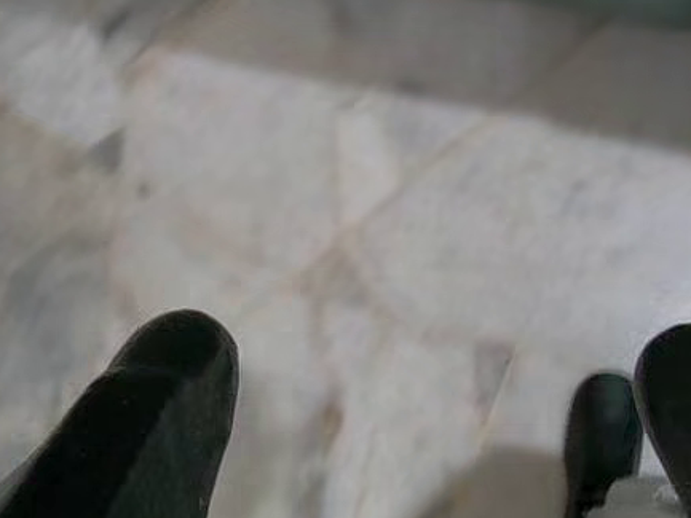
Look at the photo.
the marble floor at [364, 211] camera depth: 725 mm
the spot at [343, 115] depth: 749 mm
the spot at [39, 231] distance from viewpoint: 884 mm
the spot at [299, 270] z distance from camera: 739 mm
